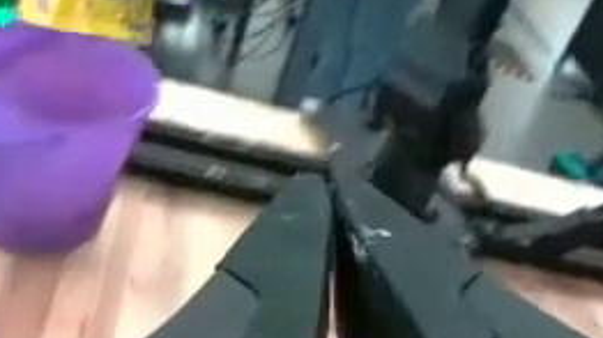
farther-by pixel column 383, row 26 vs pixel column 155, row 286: 49.7 inches.
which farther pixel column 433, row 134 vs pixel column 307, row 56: Pixel column 307, row 56.
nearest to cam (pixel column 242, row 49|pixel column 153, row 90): Pixel column 153, row 90.
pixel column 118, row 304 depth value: 19.8 inches.
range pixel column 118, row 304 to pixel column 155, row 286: 1.3 inches.
